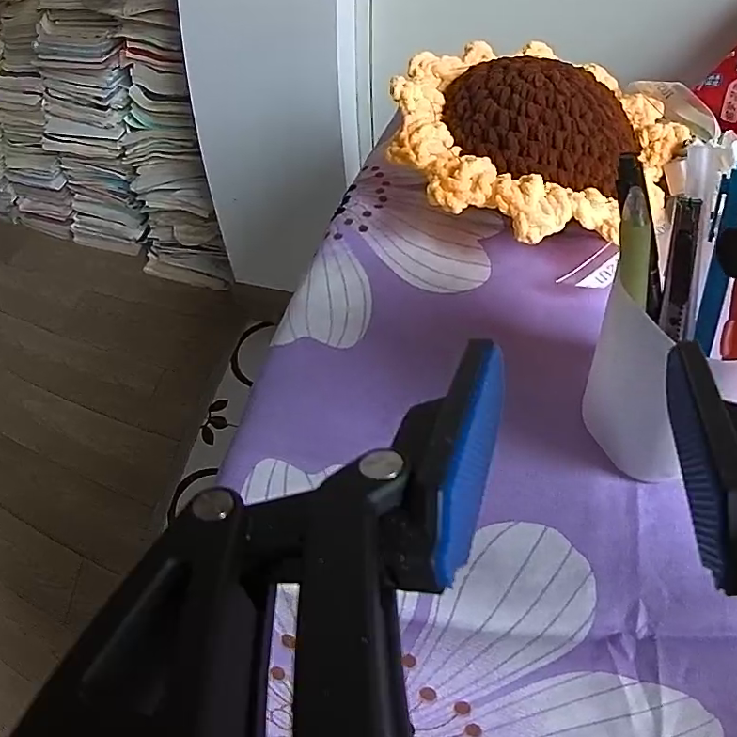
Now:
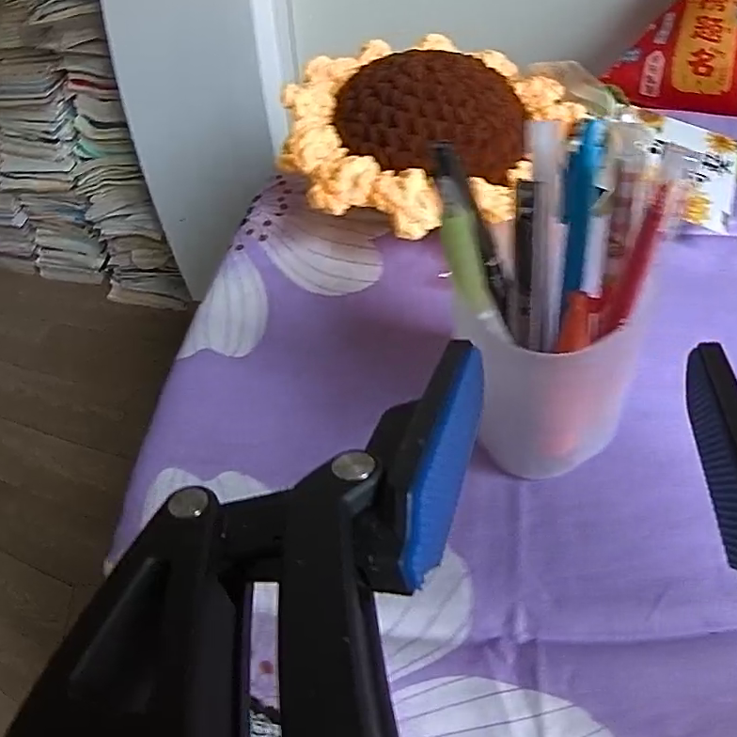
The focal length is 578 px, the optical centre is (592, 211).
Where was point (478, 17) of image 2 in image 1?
[562, 28]
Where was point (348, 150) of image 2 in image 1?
[462, 149]
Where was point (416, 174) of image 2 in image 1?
[537, 179]
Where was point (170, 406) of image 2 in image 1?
[268, 394]
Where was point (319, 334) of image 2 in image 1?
[429, 330]
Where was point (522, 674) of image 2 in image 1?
[642, 668]
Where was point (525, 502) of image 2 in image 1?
[643, 504]
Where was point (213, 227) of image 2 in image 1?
[265, 211]
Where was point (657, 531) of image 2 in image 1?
out of view
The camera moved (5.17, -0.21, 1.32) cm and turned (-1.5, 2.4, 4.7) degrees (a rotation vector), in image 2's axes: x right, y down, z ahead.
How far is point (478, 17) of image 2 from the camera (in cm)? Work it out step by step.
Match in image 1: (562, 28)
Lens distortion: too large to triangulate
Depth by eye: about 64.6 cm
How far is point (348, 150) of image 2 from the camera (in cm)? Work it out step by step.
Match in image 1: (462, 149)
Lens distortion: too large to triangulate
Depth by eye: about 32.6 cm
